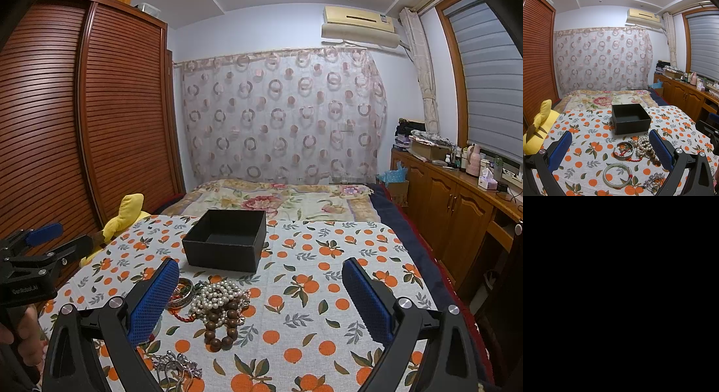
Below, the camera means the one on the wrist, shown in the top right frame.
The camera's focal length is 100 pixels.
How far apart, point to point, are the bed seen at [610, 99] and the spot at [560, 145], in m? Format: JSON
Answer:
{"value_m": 1.234}
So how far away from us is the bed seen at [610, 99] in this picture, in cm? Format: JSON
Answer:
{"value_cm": 130.2}
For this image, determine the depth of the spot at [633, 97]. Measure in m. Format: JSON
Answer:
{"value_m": 1.380}
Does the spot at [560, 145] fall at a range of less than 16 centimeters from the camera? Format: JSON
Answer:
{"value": true}
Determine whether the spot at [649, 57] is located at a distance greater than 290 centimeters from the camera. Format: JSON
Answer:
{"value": false}
